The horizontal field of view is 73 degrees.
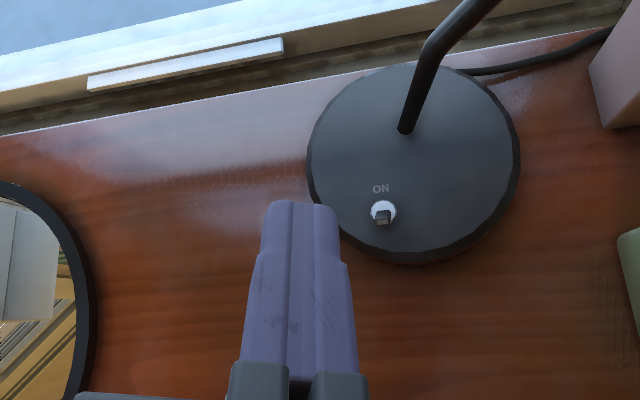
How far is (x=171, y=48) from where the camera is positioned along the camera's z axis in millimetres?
485

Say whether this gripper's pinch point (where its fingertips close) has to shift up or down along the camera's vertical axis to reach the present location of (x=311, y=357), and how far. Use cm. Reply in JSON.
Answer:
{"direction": "down", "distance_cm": 2.4}

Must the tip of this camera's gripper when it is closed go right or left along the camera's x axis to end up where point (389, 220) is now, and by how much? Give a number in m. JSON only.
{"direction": "right", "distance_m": 0.050}

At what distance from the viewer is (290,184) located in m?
0.35

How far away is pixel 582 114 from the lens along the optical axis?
1.009ft

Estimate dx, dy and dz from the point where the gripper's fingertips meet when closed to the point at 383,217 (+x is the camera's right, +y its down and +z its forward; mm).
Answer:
(46, 4, 140)

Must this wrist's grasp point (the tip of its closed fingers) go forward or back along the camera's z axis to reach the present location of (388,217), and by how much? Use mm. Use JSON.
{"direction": "forward", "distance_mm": 140}

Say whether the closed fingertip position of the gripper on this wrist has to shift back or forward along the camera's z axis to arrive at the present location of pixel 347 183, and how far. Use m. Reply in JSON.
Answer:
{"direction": "forward", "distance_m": 0.177}

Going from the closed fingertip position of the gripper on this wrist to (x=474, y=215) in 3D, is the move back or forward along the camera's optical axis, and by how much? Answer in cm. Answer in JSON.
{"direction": "forward", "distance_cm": 15.1}

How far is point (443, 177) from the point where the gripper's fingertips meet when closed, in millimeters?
186

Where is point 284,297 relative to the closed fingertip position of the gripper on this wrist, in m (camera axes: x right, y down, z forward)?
(-0.002, 0.014, -0.035)

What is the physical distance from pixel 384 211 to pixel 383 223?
1.7 cm

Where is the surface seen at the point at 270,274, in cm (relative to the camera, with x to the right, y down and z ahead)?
(-1.1, 1.7, 9.9)

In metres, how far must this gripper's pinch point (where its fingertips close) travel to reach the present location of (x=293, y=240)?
0.02

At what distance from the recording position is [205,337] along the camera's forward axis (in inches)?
13.11

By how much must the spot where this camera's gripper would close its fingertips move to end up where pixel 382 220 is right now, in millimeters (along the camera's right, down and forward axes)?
(45, 6, 140)

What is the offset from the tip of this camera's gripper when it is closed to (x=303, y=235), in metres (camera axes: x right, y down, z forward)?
(0.002, 0.002, -0.017)

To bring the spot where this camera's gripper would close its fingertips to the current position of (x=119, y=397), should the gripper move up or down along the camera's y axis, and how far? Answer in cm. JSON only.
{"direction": "down", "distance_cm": 2.2}
